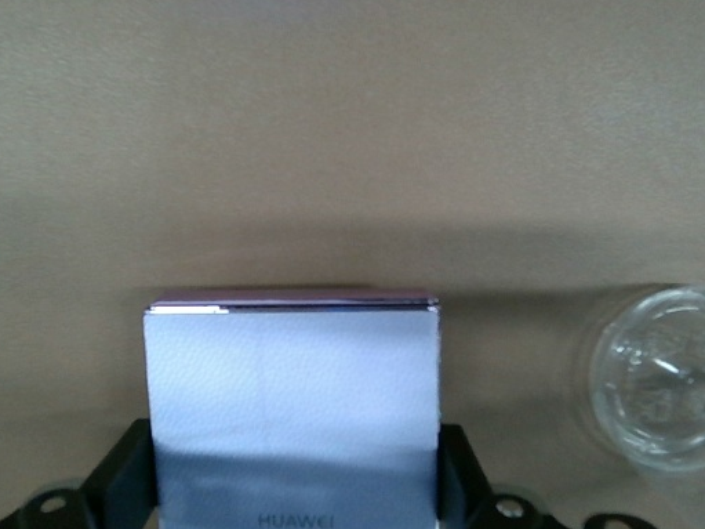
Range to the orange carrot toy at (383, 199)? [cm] No orange carrot toy in this image.
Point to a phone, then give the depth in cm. (294, 412), 13.7 centimetres
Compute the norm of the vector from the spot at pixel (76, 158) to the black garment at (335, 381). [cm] Not visible.
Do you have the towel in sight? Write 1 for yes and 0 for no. 0
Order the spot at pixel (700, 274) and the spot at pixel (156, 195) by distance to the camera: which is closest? The spot at pixel (156, 195).
